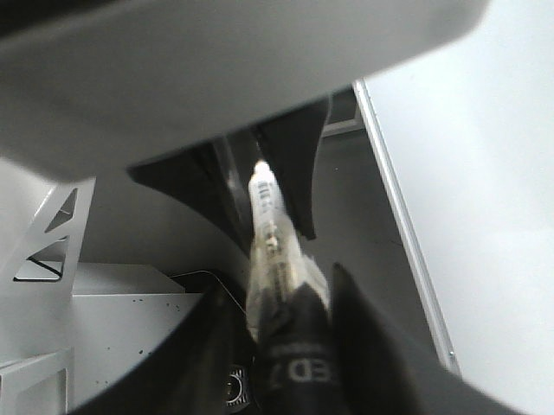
Input: Is the spot at (28, 237) set back farther from the camera than the spot at (338, 196)?
Output: No
Input: Is the spot at (68, 378) set back farther from the camera than the spot at (214, 386)?
Output: Yes
Input: Is the spot at (267, 241) set back farther from the camera than the spot at (441, 395)?
Output: Yes
Input: how about the spot at (529, 53), is it farther than 6 in from the camera
Output: Yes
Input: Measure how far the spot at (338, 196) and the spot at (214, 386) are from each other.
Output: 44 in
